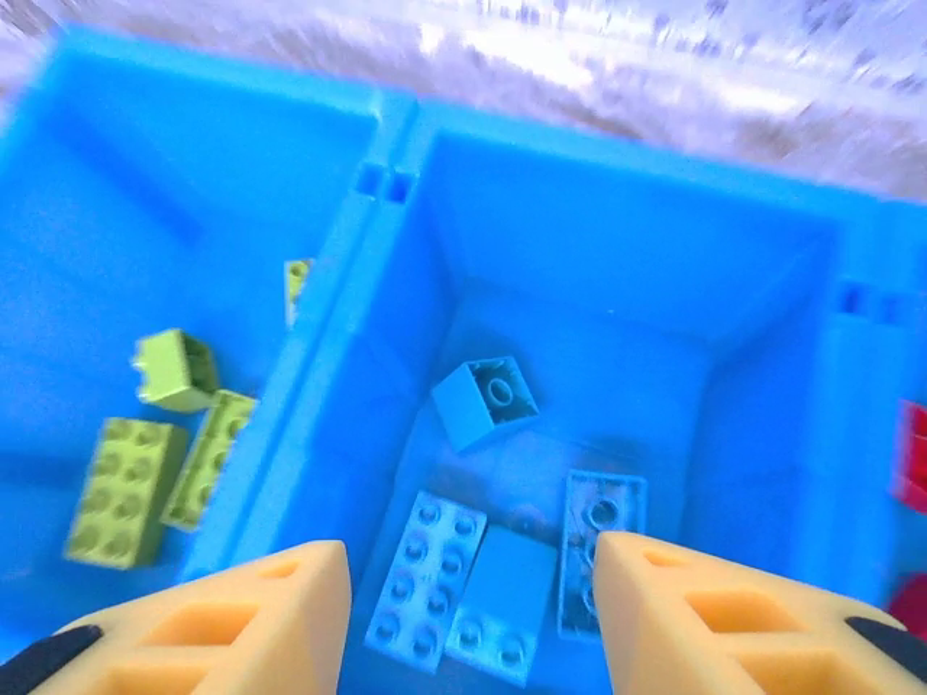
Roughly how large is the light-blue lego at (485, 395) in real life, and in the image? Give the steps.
Physical size ~ 4.2 cm
Edges: (441, 417), (523, 378)
Apparent size = sqrt((523 - 441)**2 + (417 - 378)**2) = 91 px
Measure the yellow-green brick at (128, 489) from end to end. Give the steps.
Physical size ~ 6.3 cm
Edges: (107, 564), (147, 422)
Apparent size = sqrt((147 - 107)**2 + (564 - 422)**2) = 148 px
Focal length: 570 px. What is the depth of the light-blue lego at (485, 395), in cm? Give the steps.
Depth = focal length * physical size / apparent size = 570 * 4.2 / 91 = 26.3 cm
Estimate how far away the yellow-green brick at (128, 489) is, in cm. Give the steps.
Depth = focal length * physical size / apparent size = 570 * 6.3 / 148 = 24.3 cm
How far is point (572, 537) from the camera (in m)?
0.236
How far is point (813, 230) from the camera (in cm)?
17.6
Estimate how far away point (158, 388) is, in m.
0.254
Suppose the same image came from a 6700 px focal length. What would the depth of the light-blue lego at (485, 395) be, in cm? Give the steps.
Depth = focal length * physical size / apparent size = 6700 * 4.2 / 91 = 309.2 cm
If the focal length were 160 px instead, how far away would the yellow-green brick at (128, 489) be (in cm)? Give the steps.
Depth = focal length * physical size / apparent size = 160 * 6.3 / 148 = 6.8 cm
